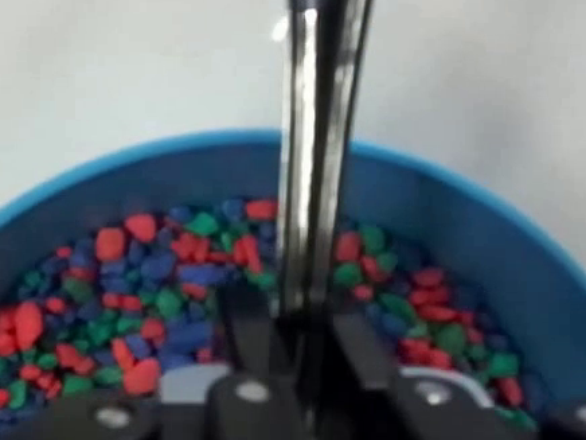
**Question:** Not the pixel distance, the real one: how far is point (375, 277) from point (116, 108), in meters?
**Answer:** 0.077 m.

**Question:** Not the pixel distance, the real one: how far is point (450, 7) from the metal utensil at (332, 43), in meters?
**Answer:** 0.124 m.

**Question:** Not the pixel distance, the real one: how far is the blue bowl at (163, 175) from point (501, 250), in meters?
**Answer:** 0.069 m.

